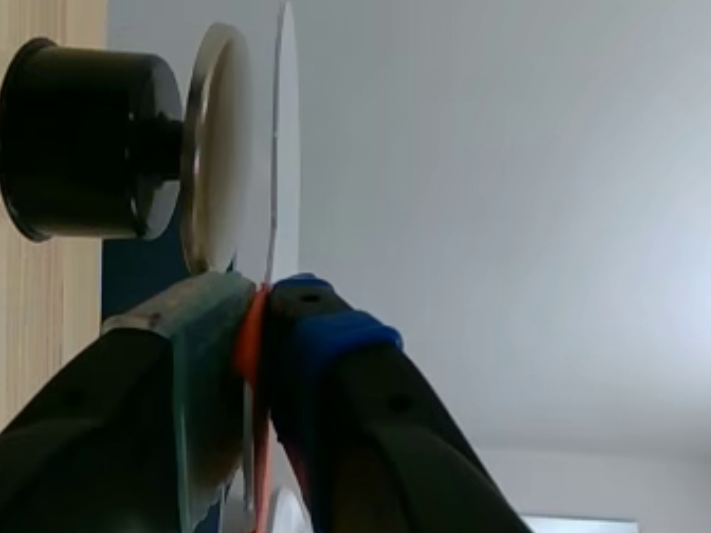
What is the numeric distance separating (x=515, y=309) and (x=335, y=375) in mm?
1832

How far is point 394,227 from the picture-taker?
1.653 metres

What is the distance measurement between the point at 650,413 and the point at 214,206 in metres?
2.357

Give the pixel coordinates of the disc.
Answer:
(284, 142)

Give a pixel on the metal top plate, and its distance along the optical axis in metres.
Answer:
(214, 142), 0.147 metres

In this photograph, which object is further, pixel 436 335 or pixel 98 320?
pixel 436 335

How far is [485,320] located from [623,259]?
385 mm

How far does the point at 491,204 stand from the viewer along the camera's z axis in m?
1.557

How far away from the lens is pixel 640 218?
5.113 feet

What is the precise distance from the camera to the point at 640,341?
1.968 meters

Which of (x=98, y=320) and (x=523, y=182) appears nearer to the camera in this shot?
(x=98, y=320)

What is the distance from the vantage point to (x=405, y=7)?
117.4 centimetres

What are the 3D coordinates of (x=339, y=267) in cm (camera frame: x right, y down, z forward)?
(-3.5, 0.3, 180.5)

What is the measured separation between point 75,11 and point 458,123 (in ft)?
3.125

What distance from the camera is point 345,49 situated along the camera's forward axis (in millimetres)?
1253

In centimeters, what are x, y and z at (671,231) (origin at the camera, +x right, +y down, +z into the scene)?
(60.2, -6.6, 158.3)

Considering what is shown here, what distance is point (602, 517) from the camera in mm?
2535

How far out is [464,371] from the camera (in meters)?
2.189

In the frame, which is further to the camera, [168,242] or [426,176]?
[426,176]
